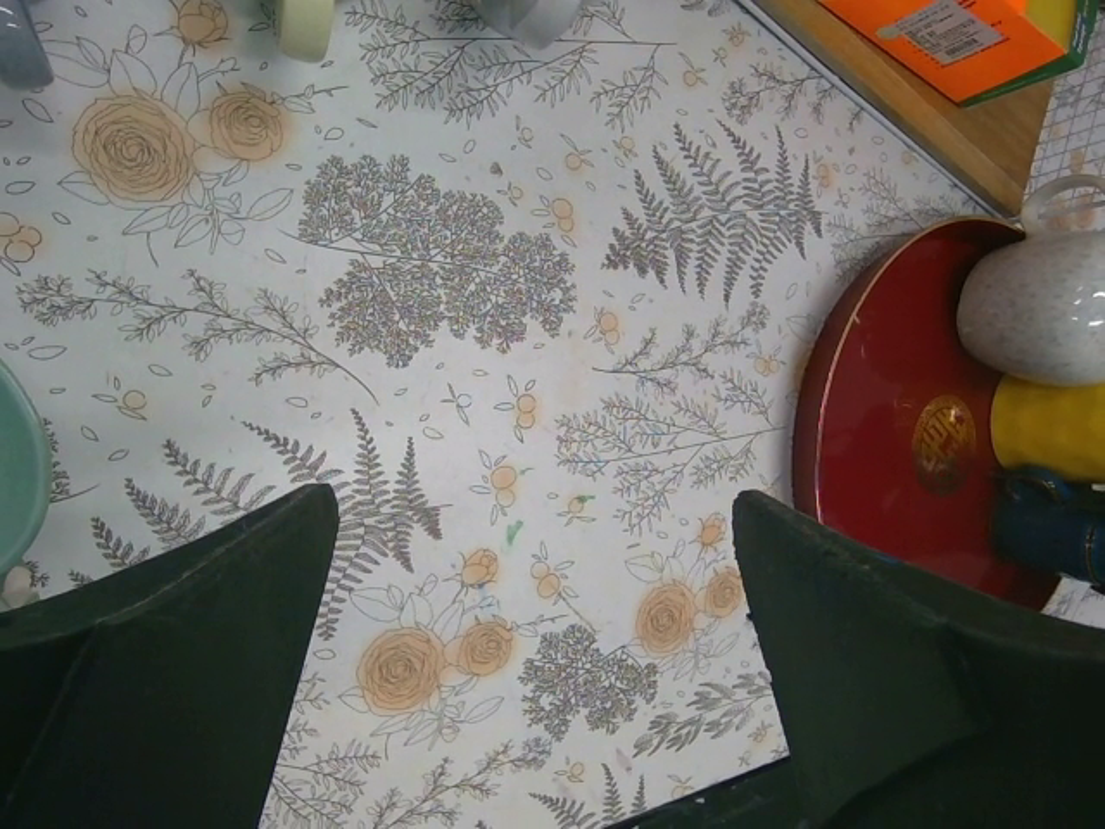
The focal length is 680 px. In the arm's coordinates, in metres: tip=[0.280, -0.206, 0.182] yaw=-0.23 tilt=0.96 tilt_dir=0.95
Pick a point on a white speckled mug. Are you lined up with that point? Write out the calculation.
White speckled mug: at (1029, 320)
Where the gripper would land if lowered straight down: (357, 455)
Gap right in the picture: about 0.388 m
Gap up in the picture: about 0.077 m
Picture right, in the arm's axes = (cos(yaw), sin(yaw)) = (cos(-0.23), sin(-0.23)) = (0.974, -0.228)
Picture up, in the arm's axes = (-sin(yaw), cos(yaw)) = (0.228, 0.974)
Move = gap right * picture right + gap up * picture up = 0.388 * (0.974, -0.228) + 0.077 * (0.228, 0.974) = (0.395, -0.013) m
New position = tip + move = (0.280, -0.206) + (0.395, -0.013) = (0.675, -0.219) m
Distance to move = sqrt(0.395^2 + (-0.013)^2) = 0.395 m
Lined up (within 0.02 m)? 0.395 >= 0.02, so no
